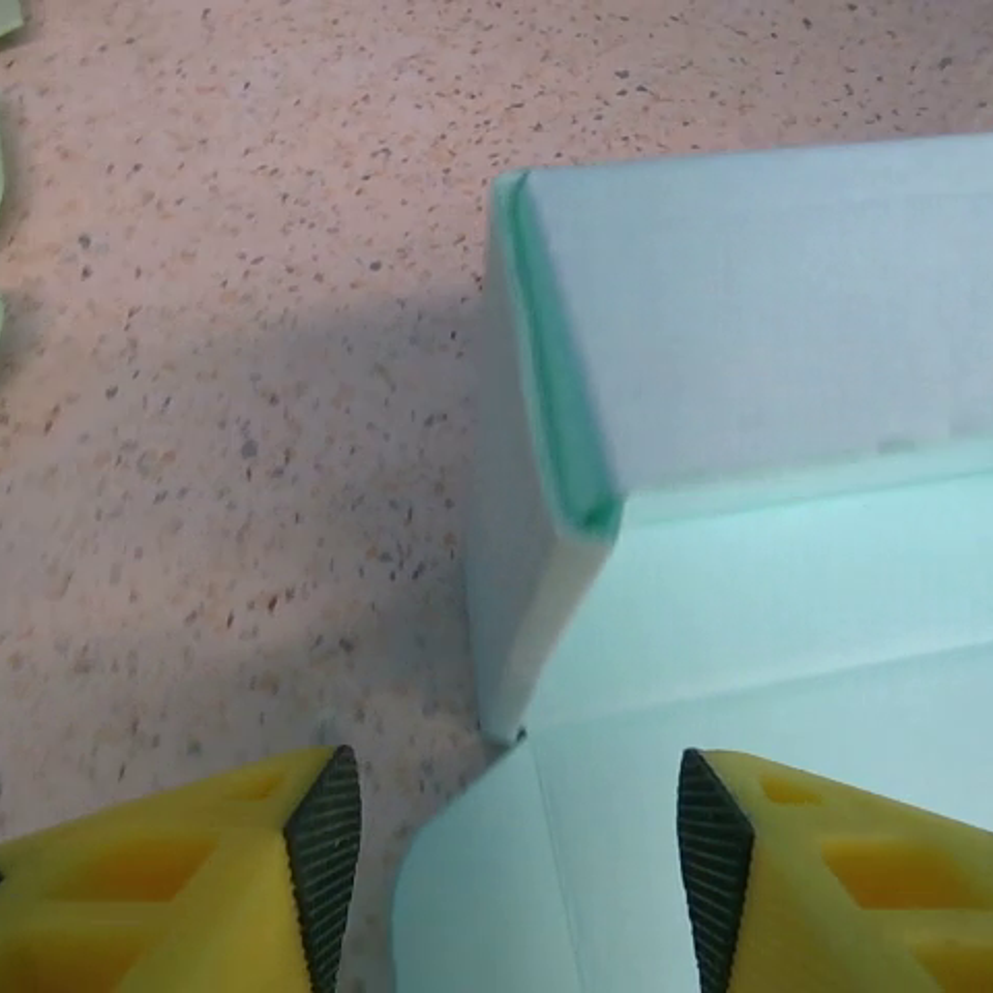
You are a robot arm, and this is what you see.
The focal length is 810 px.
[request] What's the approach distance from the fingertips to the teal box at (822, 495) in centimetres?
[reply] 10.0 cm
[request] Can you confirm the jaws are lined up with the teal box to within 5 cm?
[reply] No
